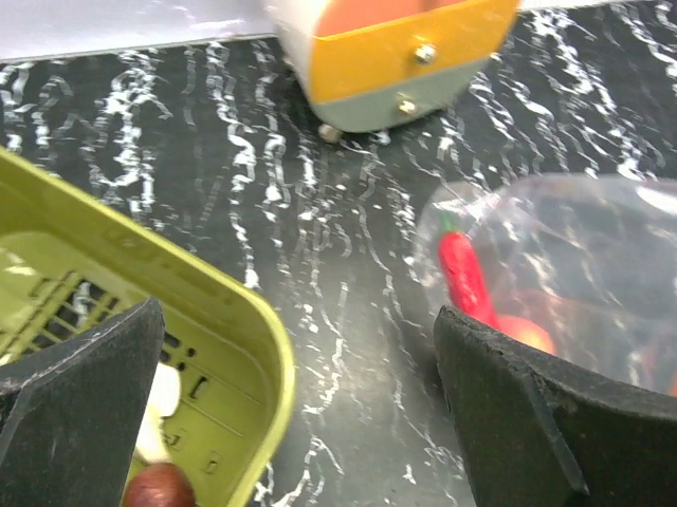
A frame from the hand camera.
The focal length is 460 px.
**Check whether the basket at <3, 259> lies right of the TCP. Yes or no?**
no

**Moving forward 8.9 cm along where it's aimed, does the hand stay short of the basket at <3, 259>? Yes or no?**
yes

